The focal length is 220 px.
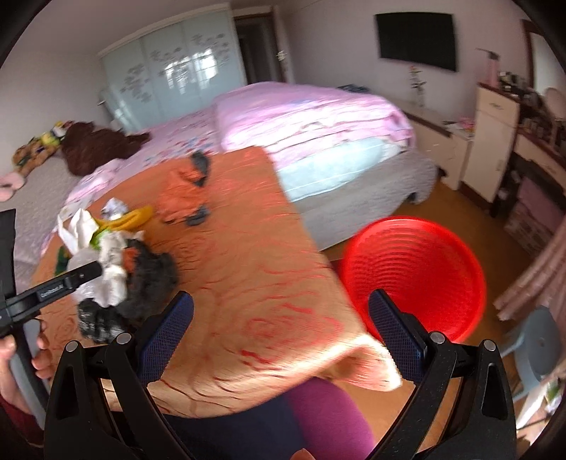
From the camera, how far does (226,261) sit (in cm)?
22.7

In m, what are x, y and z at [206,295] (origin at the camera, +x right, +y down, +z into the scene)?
(-0.073, 0.061, 0.198)

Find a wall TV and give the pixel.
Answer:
(417,39)

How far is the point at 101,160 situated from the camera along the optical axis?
1.058 meters

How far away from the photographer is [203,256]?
0.237 metres

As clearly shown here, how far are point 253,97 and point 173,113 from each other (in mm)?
2711

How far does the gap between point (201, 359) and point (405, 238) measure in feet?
1.056

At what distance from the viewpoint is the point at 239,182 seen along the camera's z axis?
1.125ft

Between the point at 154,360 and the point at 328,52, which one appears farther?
the point at 328,52

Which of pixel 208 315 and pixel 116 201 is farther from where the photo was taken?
pixel 116 201

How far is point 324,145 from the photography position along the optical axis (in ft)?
2.544

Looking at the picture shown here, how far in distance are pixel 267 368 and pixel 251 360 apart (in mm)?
15

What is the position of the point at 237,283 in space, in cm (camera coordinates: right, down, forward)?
(-4.2, 4.9, 20.5)

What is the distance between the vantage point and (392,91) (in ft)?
5.440

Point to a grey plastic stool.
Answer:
(538,343)

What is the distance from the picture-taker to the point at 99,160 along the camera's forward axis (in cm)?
104.9

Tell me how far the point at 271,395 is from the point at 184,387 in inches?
3.08

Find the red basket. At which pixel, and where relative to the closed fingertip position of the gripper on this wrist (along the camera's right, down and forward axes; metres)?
(414, 280), offset (0.240, 0.049, 0.206)

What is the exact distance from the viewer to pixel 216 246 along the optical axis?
0.245 metres
